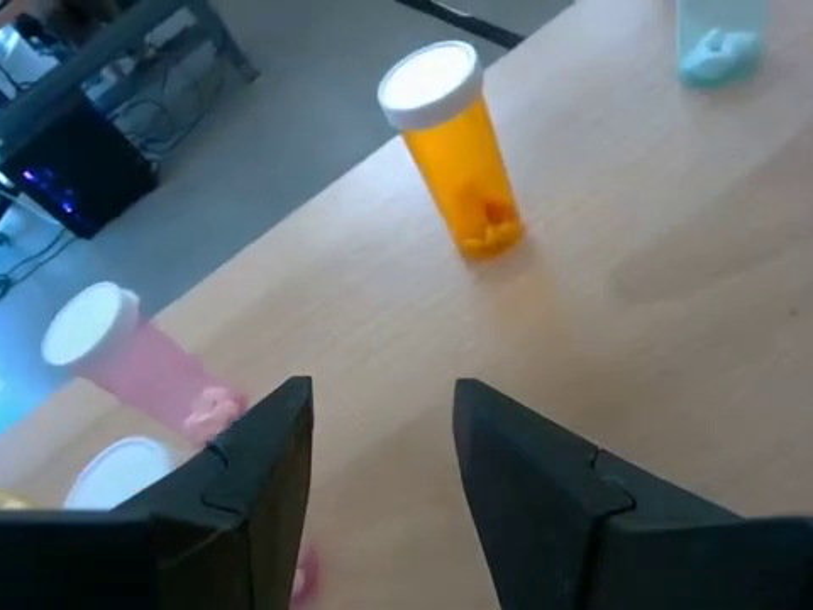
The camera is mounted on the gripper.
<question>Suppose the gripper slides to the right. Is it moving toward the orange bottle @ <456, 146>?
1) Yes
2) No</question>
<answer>1) Yes</answer>
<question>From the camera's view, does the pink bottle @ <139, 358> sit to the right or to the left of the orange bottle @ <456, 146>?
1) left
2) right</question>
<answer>1) left</answer>
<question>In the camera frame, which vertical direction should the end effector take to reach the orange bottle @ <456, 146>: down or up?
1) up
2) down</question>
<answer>1) up</answer>
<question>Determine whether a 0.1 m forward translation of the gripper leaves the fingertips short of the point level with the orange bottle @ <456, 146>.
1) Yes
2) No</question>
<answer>2) No</answer>
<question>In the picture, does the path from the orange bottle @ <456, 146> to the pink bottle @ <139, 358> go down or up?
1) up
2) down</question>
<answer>2) down</answer>
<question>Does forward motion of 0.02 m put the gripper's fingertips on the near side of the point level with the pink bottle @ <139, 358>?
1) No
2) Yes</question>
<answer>2) Yes</answer>
